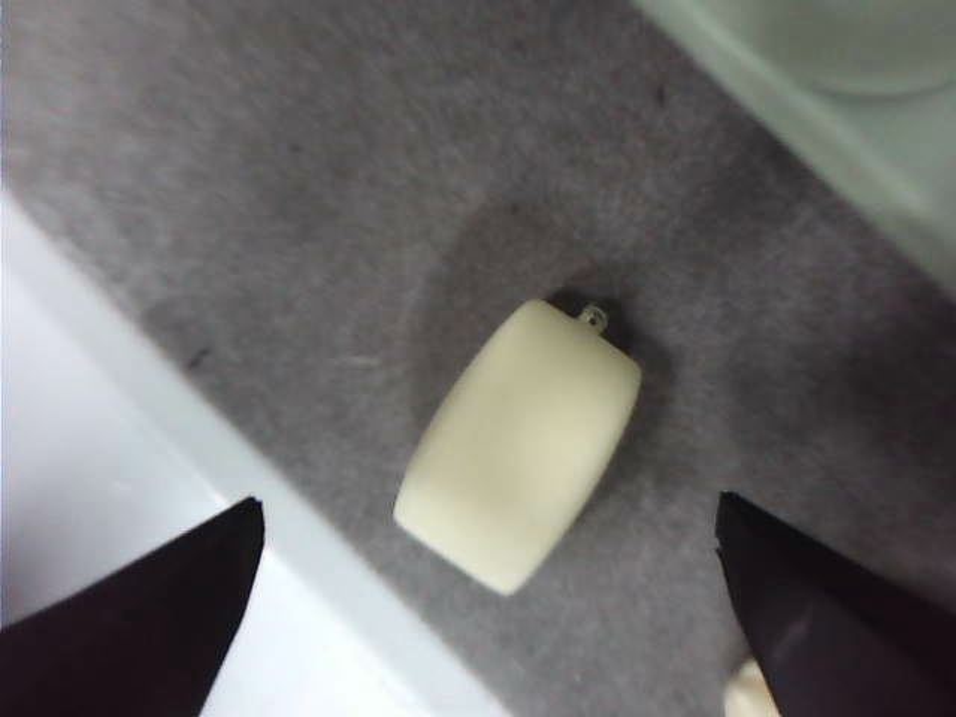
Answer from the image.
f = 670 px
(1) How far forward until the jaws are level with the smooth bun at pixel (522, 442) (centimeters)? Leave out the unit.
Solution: 2.4
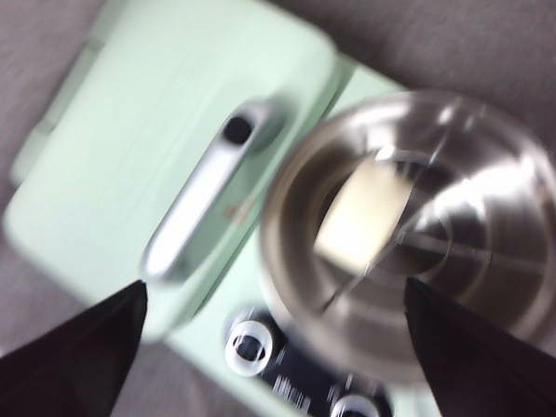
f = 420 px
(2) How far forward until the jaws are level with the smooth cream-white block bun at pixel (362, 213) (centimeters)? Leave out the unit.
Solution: 10.7
